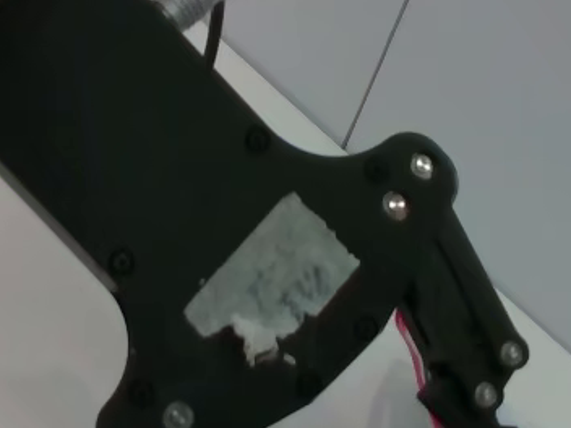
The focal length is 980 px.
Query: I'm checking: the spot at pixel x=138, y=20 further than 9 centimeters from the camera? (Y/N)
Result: Y
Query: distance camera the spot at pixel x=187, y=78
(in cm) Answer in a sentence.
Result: The camera sees the spot at pixel x=187, y=78 at a depth of 17.7 centimeters.
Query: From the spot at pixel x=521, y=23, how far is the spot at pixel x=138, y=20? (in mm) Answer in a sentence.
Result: The real-world distance between the spot at pixel x=521, y=23 and the spot at pixel x=138, y=20 is approximately 375 millimeters.
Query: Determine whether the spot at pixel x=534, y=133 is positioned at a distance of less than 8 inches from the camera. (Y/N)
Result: N
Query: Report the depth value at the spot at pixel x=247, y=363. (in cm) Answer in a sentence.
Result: The spot at pixel x=247, y=363 lies at roughly 17.6 centimeters from the camera.
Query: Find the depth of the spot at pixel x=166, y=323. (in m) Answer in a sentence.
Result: The spot at pixel x=166, y=323 is at a depth of 0.174 meters.
